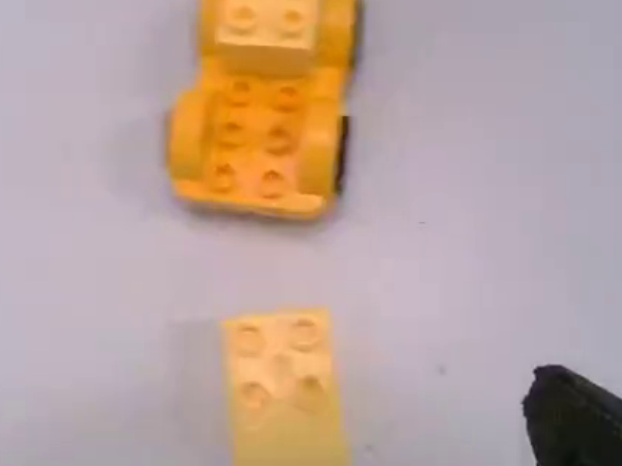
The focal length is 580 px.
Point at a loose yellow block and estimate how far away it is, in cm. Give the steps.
Pixel: (288, 437)
Endpoints: (227, 403), (338, 390)
Apparent size = sqrt((338 - 227)^2 + (403 - 390)^2) = 112 px
True size ≈ 3.2 cm
Depth = focal length * true size / apparent size = 580 * 3.2 / 112 = 16.6 cm
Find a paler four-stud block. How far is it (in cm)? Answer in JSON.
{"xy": [271, 18], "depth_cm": 18.6}
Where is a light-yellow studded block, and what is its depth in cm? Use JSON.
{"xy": [269, 49], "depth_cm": 18.4}
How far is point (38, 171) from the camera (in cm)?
22.0
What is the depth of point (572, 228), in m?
0.191
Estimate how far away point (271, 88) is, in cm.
19.8
